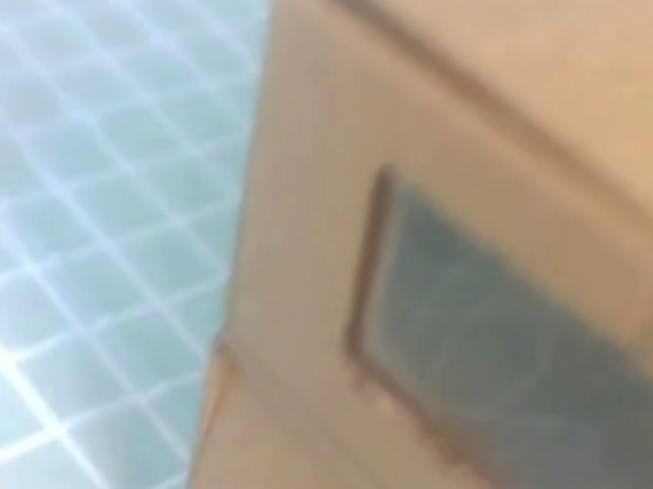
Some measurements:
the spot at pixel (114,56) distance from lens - 87.3 centimetres
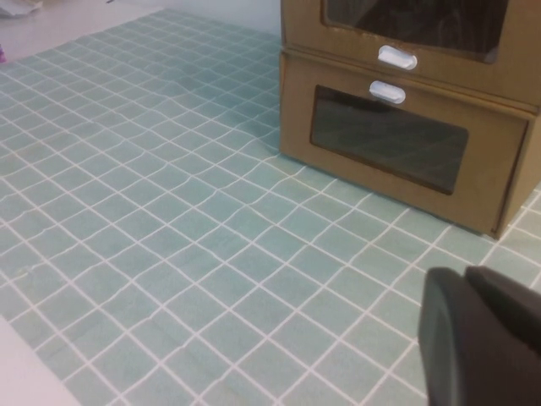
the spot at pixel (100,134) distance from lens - 74.0 centimetres
